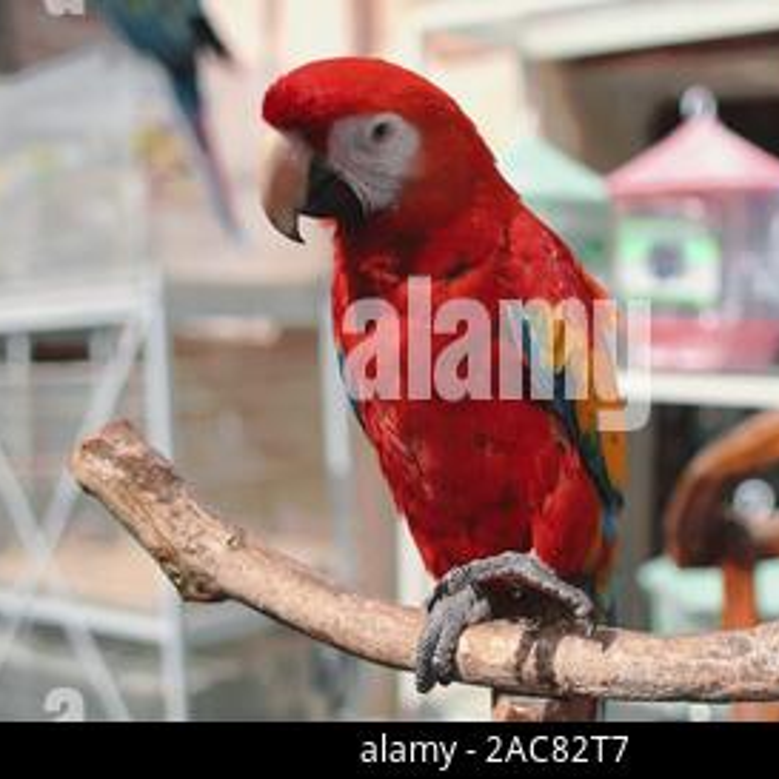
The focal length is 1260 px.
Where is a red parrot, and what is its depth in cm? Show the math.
Position in the image: (469, 252)
Opposite edges: (349, 58), (577, 617)
Size in the image = sqrt((577 - 349)^2 + (617 - 58)^2) = 604 px
Actual size ≈ 37.1 cm
Distance = focal length * actual size / size in the image = 1260 * 37.1 / 604 = 77.4 cm
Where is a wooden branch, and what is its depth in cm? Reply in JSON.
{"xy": [509, 646], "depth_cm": 75.9}
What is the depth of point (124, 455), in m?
0.818
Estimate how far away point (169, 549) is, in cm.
81.7
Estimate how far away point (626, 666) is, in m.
0.739
